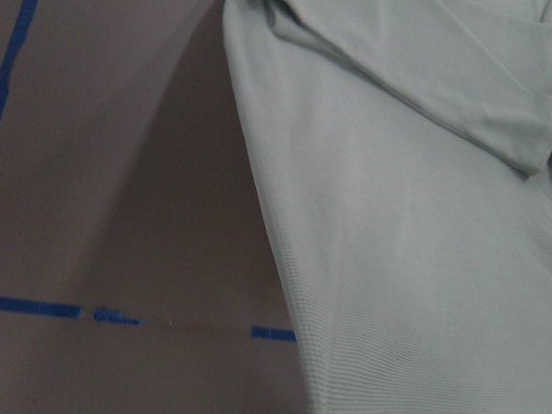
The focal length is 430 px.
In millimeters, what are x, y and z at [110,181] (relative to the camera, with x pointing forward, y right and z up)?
(342, -129, 20)

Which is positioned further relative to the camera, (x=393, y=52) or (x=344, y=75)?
(x=393, y=52)

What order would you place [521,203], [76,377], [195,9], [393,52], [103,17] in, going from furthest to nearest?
1. [521,203]
2. [393,52]
3. [195,9]
4. [103,17]
5. [76,377]

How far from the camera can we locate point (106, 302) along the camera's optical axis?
330mm

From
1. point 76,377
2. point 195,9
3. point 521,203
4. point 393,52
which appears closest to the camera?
point 76,377

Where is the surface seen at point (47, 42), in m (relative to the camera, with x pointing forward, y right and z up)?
(0.334, -0.174, 0.126)

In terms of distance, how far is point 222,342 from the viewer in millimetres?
362

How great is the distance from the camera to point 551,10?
562 millimetres

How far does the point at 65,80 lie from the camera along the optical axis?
33.7 cm

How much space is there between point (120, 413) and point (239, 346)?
10.2cm

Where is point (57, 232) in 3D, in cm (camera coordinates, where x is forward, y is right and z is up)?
(32.2, -16.0, -1.9)

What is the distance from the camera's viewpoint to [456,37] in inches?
18.51

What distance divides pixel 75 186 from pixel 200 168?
0.10m

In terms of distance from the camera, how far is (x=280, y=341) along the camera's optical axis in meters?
0.38

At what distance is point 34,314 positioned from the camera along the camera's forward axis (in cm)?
30.9

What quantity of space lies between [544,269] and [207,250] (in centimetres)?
34.0

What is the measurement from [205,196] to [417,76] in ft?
0.79

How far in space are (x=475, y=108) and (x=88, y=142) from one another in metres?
0.39

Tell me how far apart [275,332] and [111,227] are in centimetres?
16.3

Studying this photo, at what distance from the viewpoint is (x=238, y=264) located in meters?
0.38

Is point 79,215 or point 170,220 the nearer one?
point 79,215

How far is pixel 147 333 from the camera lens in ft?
1.11

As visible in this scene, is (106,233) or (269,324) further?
(269,324)
